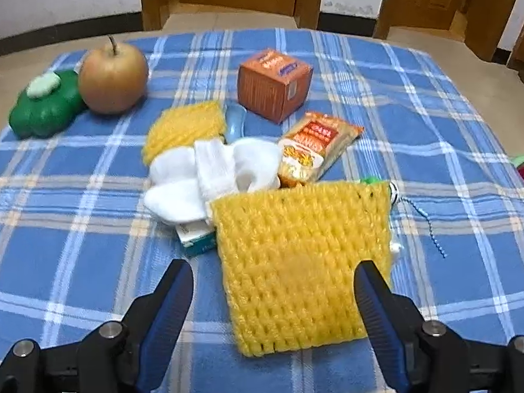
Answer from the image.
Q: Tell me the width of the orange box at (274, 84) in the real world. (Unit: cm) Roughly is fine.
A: 6
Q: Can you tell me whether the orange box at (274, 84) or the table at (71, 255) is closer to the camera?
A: table
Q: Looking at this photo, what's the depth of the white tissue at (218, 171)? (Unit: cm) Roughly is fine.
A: 17
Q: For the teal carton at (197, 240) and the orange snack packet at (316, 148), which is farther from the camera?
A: orange snack packet
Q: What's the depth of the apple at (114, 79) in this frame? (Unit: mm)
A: 242
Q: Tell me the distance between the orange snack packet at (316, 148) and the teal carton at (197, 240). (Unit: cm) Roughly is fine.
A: 11
